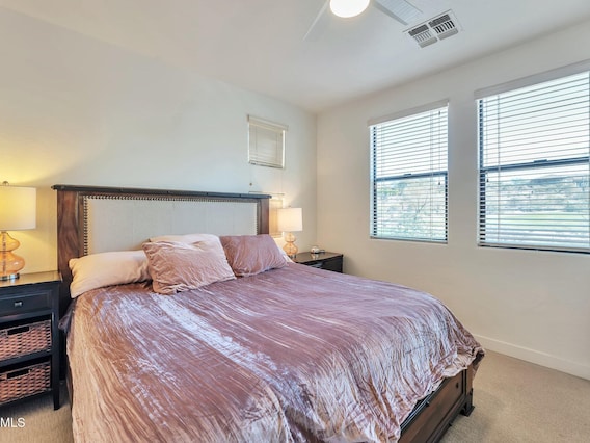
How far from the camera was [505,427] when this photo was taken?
1.84 m

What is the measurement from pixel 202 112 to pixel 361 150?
2002 millimetres

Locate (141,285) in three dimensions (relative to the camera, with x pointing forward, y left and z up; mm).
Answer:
(2131, 1132, -471)

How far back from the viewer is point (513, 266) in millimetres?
2760

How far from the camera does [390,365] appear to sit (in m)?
1.32

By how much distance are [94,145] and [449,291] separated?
3656 millimetres

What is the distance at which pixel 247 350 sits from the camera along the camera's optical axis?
114cm

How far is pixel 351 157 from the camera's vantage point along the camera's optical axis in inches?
156

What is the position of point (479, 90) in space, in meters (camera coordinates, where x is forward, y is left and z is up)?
(2.91, -1.75, 1.24)

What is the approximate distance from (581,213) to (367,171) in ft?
6.55

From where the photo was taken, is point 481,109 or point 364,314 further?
point 481,109

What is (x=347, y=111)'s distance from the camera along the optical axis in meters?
3.99

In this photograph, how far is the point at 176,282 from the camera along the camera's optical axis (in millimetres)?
2002

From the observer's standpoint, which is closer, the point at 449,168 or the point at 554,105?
the point at 554,105

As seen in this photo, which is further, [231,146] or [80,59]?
[231,146]

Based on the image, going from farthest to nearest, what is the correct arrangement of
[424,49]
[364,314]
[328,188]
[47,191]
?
[328,188]
[424,49]
[47,191]
[364,314]

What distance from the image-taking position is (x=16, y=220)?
1.85 meters

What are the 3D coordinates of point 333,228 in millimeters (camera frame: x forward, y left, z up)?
(4177, -534, -96)

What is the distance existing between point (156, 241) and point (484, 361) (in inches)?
118

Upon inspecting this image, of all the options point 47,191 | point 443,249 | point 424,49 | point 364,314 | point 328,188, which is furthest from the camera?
point 328,188

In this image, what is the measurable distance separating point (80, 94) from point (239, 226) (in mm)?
1840

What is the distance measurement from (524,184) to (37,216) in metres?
4.06

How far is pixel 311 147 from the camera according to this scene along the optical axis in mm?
4300
